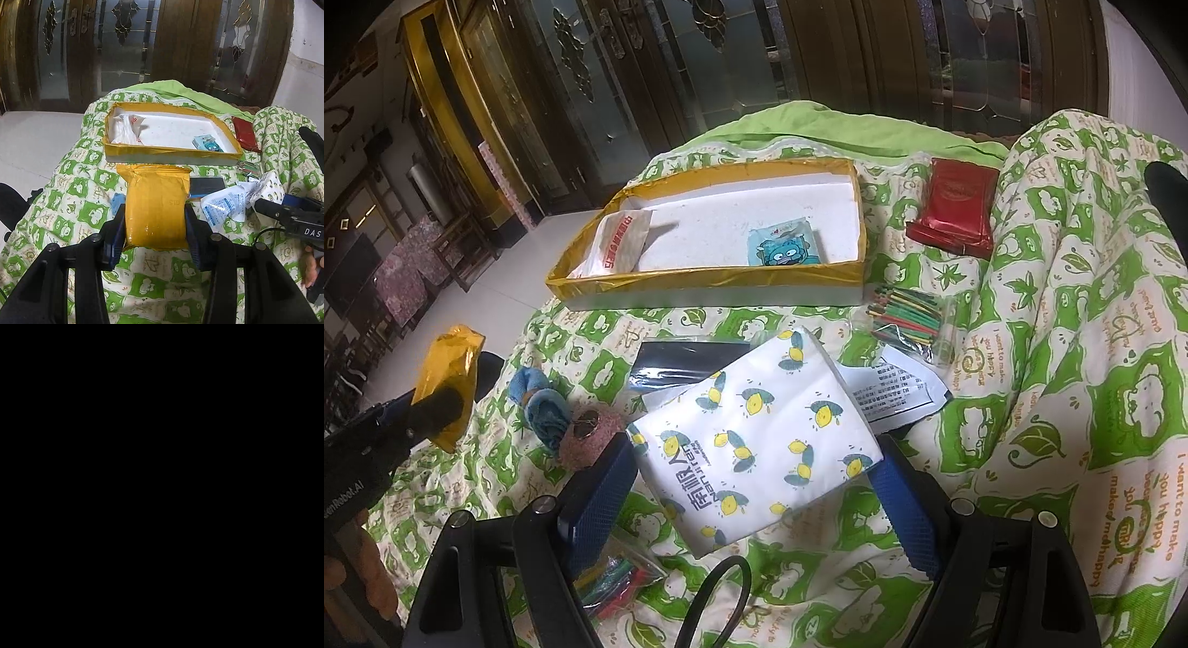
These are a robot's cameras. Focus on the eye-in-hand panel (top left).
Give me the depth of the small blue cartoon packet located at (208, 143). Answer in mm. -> 345 mm
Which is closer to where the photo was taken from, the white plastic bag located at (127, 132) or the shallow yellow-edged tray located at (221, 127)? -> the white plastic bag
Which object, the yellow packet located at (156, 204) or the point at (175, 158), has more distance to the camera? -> the point at (175, 158)
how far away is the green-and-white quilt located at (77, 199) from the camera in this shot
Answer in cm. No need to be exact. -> 21 cm
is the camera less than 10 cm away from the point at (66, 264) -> yes
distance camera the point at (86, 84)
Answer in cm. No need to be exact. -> 112 cm
